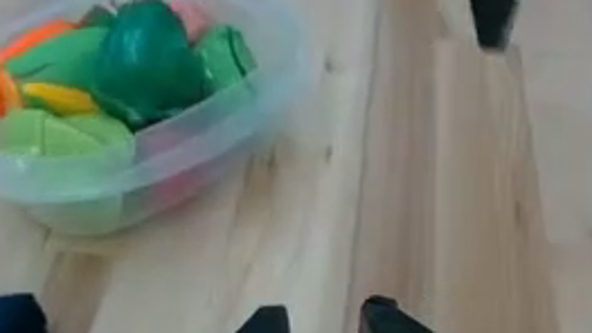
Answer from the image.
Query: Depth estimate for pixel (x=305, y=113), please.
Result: 38.0 cm
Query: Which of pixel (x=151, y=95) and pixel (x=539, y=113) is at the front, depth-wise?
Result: pixel (x=151, y=95)
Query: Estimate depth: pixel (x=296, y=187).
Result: 33.5 cm
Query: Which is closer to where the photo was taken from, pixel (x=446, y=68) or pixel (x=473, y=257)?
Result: pixel (x=473, y=257)
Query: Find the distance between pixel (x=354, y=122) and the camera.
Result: 37.0 cm
